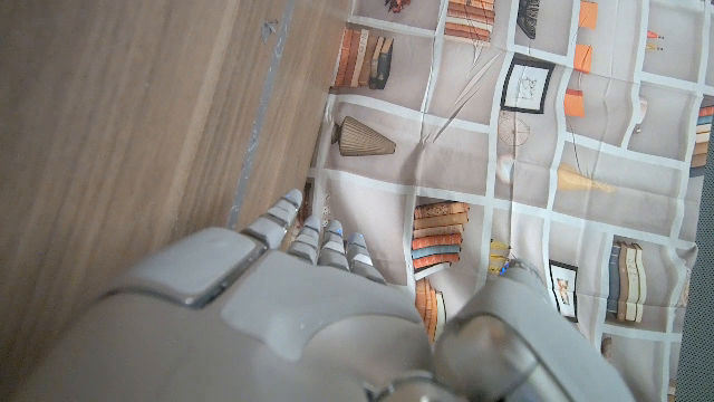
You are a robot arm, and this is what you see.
Seen from the camera, pixel 475,31 lies at a depth of 53.6 cm.
From the look of it, pixel 465,158 is 51.8 cm from the camera.
The depth of pixel 616,69 is 55.1 cm.
The range from the camera to pixel 588,47 is 54.9 cm.
A string stretched from pixel 616,69 to pixel 471,101 would measure 33.5 cm.
The camera sees pixel 643,76 at a depth of 55.4 cm.
From pixel 475,31 to pixel 588,47 it is 25.7 cm.
Taking depth into account, pixel 465,158 and pixel 643,76 are 44.7 cm apart.
